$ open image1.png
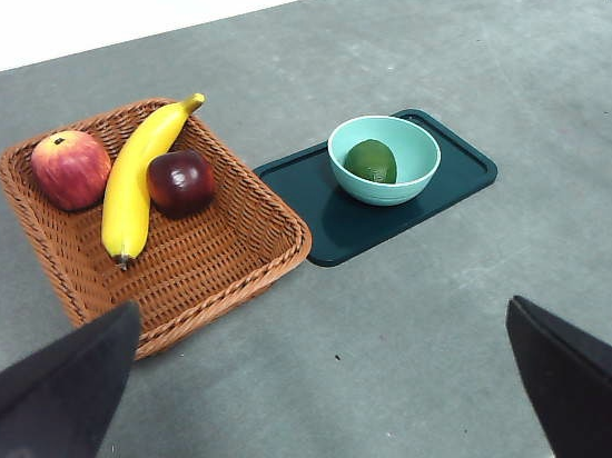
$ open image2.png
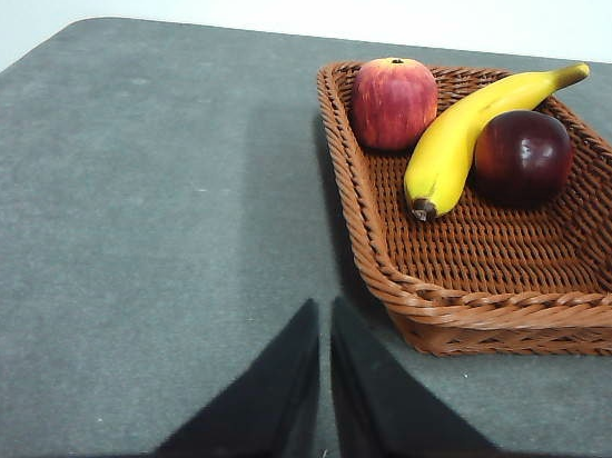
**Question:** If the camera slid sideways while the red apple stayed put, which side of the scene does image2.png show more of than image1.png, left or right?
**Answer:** left

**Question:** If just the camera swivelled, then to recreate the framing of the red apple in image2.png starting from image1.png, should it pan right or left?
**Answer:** left

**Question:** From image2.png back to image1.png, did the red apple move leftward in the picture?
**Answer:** yes

